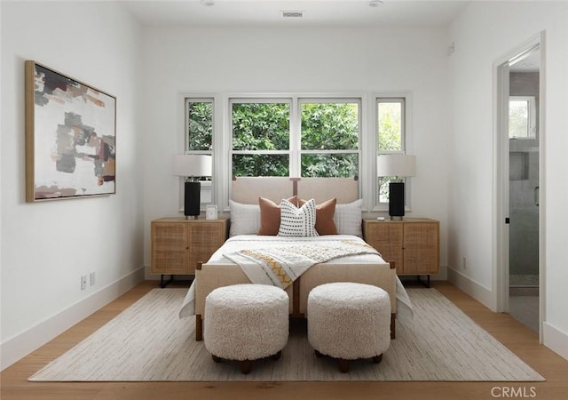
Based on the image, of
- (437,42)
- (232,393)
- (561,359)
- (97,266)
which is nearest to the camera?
(232,393)

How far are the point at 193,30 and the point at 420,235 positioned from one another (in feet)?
11.6

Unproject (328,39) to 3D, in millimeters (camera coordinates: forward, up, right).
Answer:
(5457, 1905, 533)

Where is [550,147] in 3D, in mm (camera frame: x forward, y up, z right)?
(3150, 363, 1831)

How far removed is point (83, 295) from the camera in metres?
3.90

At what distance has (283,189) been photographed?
5375 mm

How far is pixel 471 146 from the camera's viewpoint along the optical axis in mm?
4680

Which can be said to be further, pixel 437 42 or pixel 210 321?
pixel 437 42

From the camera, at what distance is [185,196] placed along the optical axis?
5.09 metres

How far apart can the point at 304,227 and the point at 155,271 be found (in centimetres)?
171

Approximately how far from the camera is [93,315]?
400 centimetres

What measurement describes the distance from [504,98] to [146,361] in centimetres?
359

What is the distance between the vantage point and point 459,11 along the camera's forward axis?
493 cm

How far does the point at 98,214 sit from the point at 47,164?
1009 mm

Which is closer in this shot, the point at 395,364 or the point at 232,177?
the point at 395,364

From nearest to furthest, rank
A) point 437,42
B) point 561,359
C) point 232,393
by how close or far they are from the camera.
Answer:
point 232,393, point 561,359, point 437,42

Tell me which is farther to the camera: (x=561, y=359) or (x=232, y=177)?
(x=232, y=177)

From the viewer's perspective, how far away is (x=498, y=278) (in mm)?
4082

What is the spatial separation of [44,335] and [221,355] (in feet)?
4.71

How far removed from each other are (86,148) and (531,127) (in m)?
3.91

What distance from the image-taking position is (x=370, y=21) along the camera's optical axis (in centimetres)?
527

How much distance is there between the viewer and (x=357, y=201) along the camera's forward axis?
17.3ft

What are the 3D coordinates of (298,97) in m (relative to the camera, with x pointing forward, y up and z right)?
(5.50, 1.23, 0.18)
